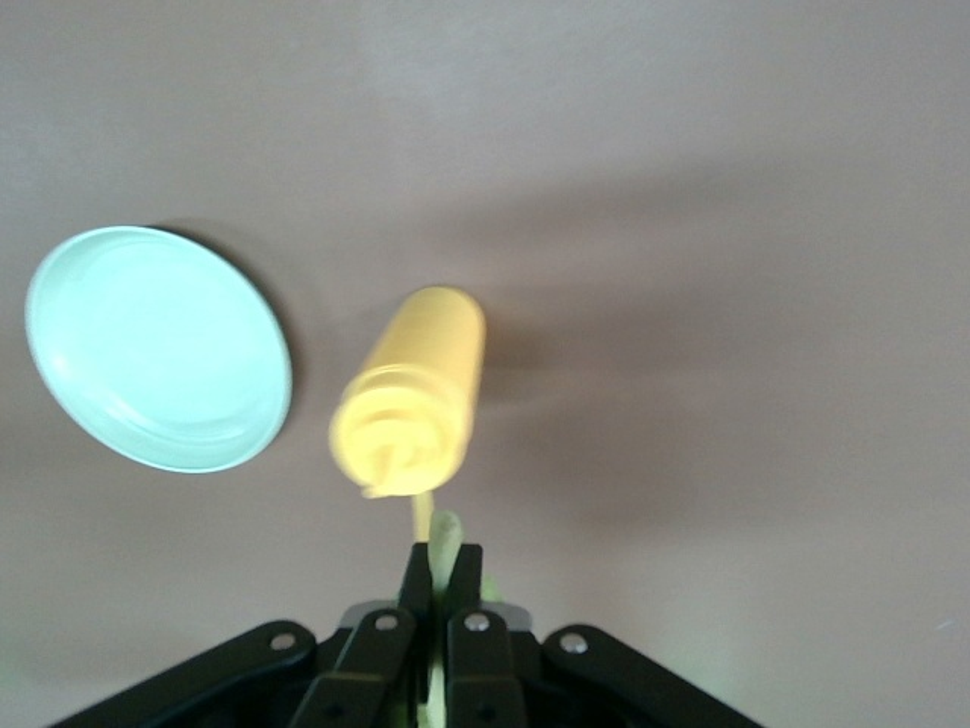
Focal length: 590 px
If the centre marker had to be moved to sit on the mint-green plate located at x=161, y=349, should the marker go right or left?
(1) right
(2) left
(2) left
Treating the picture as a map oriented with south at the top, which is further south: the yellow mustard bottle located at x=409, y=404 or the green lettuce leaf?
(1) the green lettuce leaf
(2) the yellow mustard bottle
(2) the yellow mustard bottle
